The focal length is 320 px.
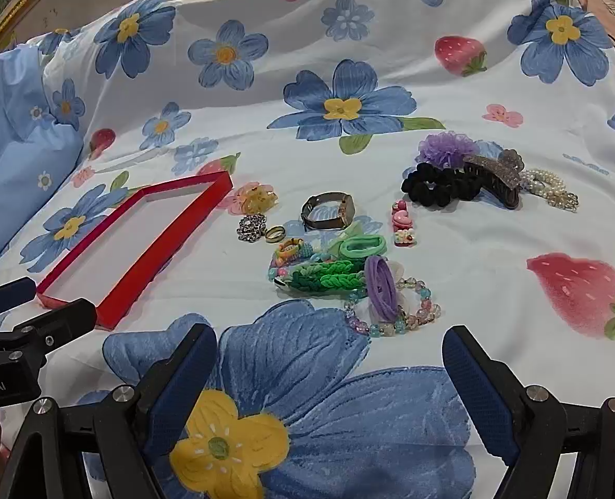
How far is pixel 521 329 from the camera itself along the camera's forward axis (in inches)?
6.90

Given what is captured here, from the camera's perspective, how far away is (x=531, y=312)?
0.182 meters

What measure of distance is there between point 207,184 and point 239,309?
29.6 centimetres

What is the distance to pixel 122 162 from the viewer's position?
67.0 cm

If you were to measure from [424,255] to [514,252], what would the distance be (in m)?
0.084

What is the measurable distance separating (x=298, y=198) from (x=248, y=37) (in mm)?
462

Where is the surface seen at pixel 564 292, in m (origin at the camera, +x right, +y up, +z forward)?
(0.189, -0.034, 0.180)

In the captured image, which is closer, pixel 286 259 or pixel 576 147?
pixel 286 259

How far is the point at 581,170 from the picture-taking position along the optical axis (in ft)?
1.001

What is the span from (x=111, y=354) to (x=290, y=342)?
13.8 cm

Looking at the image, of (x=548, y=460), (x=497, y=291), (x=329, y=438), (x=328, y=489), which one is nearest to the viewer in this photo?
(x=548, y=460)

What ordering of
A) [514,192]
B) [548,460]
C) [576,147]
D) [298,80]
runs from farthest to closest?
[298,80], [576,147], [514,192], [548,460]

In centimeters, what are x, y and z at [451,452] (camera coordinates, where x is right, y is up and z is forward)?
(7.5, -11.0, 13.5)

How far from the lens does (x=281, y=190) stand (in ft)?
1.370

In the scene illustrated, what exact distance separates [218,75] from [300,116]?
0.223 metres

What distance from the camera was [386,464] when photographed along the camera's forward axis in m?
0.137

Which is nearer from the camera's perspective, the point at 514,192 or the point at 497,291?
the point at 497,291

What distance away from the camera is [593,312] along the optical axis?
0.525 ft

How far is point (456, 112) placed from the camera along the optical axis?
0.505 m

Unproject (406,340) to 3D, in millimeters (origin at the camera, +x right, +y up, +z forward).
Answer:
(65, -60, 198)

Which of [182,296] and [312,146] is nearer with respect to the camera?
[182,296]

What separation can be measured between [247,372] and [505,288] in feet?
0.625

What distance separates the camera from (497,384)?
74 mm
